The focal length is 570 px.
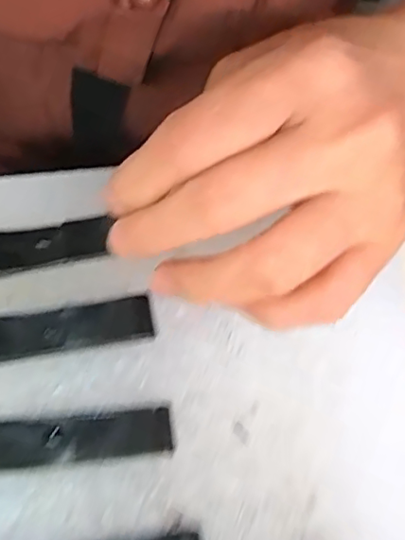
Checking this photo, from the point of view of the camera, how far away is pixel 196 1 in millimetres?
230

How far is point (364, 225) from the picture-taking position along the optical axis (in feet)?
0.547

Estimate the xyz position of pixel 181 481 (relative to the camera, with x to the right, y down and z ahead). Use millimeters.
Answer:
(-8, 69, 188)

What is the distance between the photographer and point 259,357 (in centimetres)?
20.4

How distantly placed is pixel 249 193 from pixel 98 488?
10.8 cm

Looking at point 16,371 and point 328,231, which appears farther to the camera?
point 16,371

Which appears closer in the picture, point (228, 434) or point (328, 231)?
point (328, 231)

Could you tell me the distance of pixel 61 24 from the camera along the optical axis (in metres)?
0.244

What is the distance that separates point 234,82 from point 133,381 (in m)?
0.103

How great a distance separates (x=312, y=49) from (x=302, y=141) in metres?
0.024

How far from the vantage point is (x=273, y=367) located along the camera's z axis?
204 millimetres

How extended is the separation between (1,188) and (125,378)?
8.7 centimetres

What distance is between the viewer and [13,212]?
208 millimetres

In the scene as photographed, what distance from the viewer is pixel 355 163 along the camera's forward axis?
0.523ft

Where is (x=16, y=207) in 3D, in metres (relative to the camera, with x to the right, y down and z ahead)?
(-0.071, -0.024, 0.209)

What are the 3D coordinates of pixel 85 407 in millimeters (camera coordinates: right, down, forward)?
(-40, 46, 190)

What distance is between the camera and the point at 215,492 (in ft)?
0.618

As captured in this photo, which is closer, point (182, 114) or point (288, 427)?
point (182, 114)

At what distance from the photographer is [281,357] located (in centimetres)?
20.6

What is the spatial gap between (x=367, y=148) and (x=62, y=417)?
126mm

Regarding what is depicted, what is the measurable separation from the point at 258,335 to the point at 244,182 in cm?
7.0
